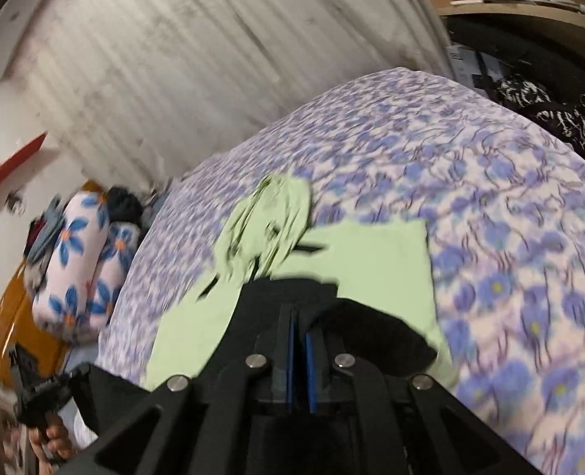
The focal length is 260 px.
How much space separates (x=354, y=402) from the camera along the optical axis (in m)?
0.06

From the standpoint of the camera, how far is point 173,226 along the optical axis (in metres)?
0.93

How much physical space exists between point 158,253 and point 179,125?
85.9cm

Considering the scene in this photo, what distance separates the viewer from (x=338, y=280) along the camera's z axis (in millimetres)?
362

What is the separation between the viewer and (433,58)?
81.8 cm

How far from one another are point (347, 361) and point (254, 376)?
0.105 ft

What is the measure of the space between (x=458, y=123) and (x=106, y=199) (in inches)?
64.79

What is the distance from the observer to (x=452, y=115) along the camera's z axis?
471 millimetres

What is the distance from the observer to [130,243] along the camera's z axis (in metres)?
1.06

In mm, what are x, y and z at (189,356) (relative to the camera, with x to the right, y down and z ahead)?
(-194, 221, 408)

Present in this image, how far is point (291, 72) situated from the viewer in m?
1.11

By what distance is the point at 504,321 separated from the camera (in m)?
0.18

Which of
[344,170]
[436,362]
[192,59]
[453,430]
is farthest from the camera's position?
[192,59]

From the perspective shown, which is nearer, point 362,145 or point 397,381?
point 397,381

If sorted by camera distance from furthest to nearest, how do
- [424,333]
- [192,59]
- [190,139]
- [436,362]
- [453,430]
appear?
[190,139]
[192,59]
[424,333]
[436,362]
[453,430]

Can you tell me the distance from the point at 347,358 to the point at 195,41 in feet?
4.88

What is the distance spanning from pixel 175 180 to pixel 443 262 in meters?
1.60

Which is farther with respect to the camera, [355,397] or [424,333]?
[424,333]

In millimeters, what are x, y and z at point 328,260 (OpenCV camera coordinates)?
(57, 36, 398)

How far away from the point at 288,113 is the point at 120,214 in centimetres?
106.7

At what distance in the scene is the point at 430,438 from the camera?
0.04 meters

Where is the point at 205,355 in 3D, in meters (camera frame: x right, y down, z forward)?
(-0.155, 0.206, 0.394)
